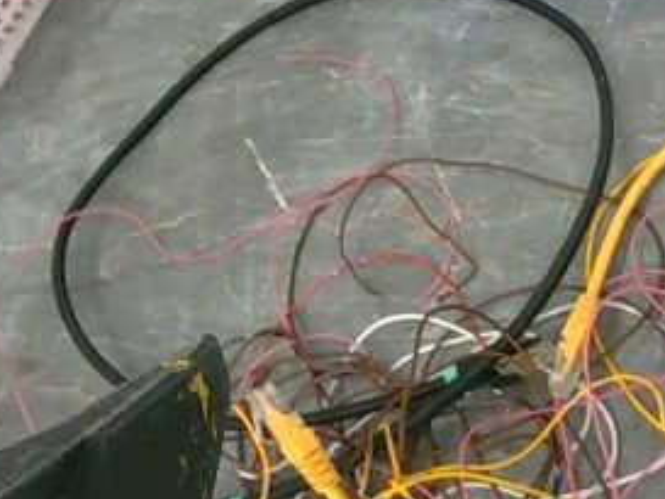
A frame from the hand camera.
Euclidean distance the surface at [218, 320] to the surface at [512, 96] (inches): 7.0
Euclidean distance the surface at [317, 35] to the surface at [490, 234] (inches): 6.9
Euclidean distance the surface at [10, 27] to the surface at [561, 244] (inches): 15.9
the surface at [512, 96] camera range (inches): 17.8
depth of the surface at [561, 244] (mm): 375
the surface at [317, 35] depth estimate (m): 0.531
